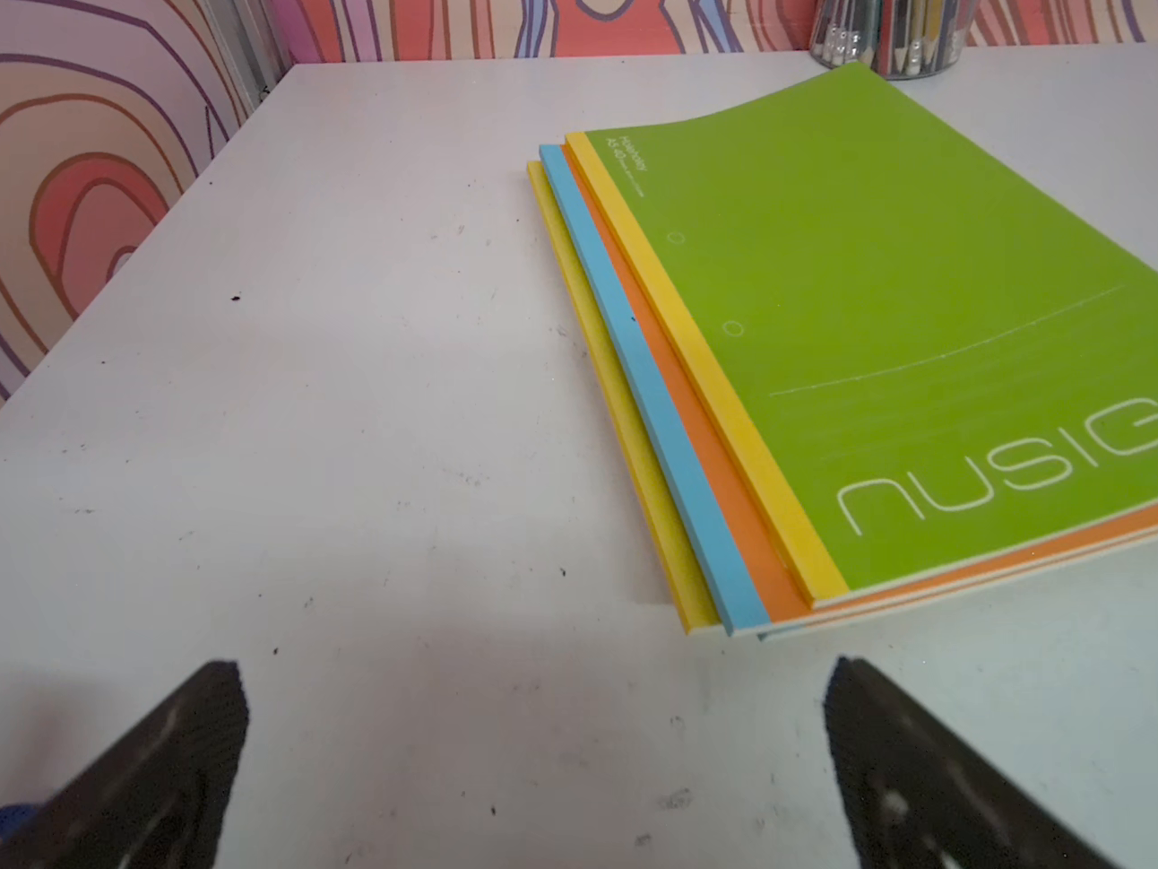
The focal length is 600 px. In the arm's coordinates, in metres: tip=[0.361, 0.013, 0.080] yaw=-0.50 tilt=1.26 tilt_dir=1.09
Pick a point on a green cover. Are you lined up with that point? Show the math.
Green cover: pixel (983, 384)
Spot straight below the gripper: (548, 803)
Error right in the picture ~ 0.132 m
Error up in the picture ~ 0.088 m
Picture right, in the arm's axes = (cos(yaw), sin(yaw)) = (cos(-0.50), sin(-0.50)) = (0.878, -0.479)
Picture up, in the arm's axes = (-sin(yaw), cos(yaw)) = (0.479, 0.878)
Move = error right * picture right + error up * picture up = 0.132 * (0.878, -0.479) + 0.088 * (0.479, 0.878) = (0.158, 0.014) m
New position = tip + move = (0.361, 0.013) + (0.158, 0.014) = (0.519, 0.027) m
Distance to move = sqrt(0.158**2 + 0.014**2) = 0.159 m
Lined up (within 0.02 m)? 0.159 >= 0.02, so no
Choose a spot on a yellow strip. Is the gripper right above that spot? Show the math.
Yellow strip: pixel (690, 594)
Spot straight below the gripper: (548, 803)
Error right in the picture ~ 0.038 m
Error up in the picture ~ 0.037 m
Picture right, in the arm's axes = (cos(yaw), sin(yaw)) = (cos(-0.50), sin(-0.50)) = (0.878, -0.479)
Picture up, in the arm's axes = (-sin(yaw), cos(yaw)) = (0.479, 0.878)
Move = error right * picture right + error up * picture up = 0.038 * (0.878, -0.479) + 0.037 * (0.479, 0.878) = (0.051, 0.014) m
New position = tip + move = (0.361, 0.013) + (0.051, 0.014) = (0.412, 0.027) m
Distance to move = sqrt(0.051**2 + 0.014**2) = 0.053 m
Lined up (within 0.02 m)? 0.053 >= 0.02, so no
